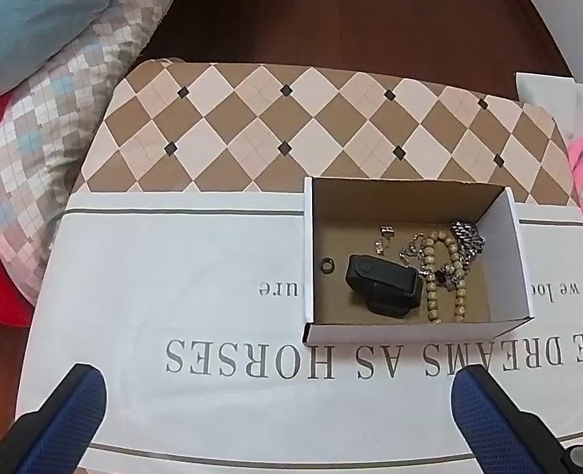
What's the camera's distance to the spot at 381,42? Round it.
118 cm
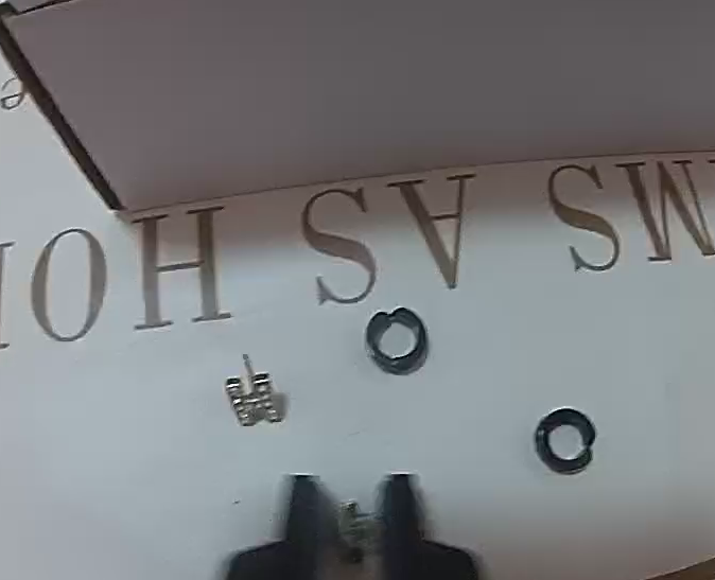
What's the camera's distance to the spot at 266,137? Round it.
13 cm
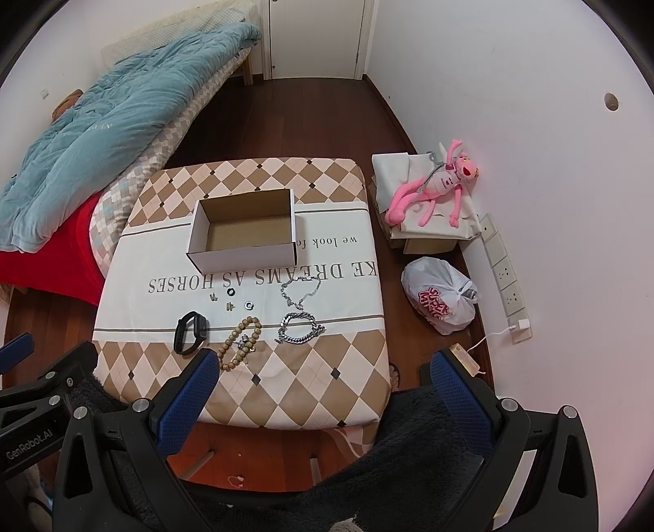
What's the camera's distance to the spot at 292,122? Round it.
142 cm
